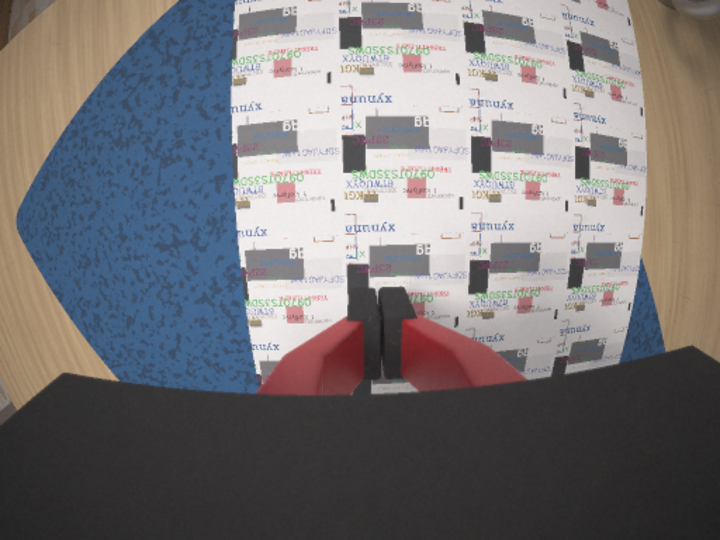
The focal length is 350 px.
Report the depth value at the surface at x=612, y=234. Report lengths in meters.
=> Looks like 0.146 m.
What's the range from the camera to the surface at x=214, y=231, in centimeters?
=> Looks like 14.5 cm.
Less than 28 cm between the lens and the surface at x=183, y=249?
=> Yes.
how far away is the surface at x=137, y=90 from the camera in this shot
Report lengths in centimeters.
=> Roughly 12.7 cm from the viewpoint.
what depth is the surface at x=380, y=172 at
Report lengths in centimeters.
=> 14.0 cm, roughly.
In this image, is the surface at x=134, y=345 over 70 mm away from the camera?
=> Yes.
